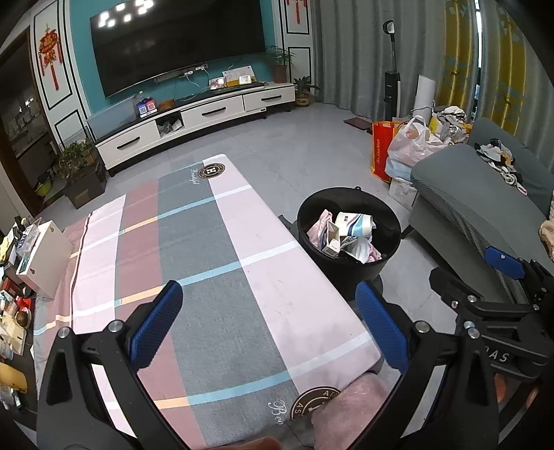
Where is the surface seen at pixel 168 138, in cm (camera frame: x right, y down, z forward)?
(-91.3, -77.2, 168.7)

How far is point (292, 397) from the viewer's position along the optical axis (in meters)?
0.22

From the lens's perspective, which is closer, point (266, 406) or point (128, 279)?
point (266, 406)

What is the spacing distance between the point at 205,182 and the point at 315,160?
102.4cm

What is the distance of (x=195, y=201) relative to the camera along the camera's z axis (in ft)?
1.70

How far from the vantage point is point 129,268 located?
384 millimetres

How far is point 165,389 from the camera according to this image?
0.728ft

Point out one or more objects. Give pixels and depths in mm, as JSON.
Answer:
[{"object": "tabletop", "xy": [214, 263], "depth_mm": 384}]

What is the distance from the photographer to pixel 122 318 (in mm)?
303

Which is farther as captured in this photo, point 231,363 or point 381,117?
point 381,117

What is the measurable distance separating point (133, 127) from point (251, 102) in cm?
114.7

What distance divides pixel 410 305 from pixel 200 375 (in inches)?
30.81

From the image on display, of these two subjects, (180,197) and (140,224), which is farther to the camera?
(180,197)

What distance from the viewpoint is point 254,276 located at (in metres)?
0.36

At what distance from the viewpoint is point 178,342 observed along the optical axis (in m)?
0.28

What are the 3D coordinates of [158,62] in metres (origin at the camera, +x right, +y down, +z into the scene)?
(-1.019, -1.484, 1.346)

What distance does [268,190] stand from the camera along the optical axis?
3.976 feet

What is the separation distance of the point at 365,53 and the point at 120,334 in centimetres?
251.1
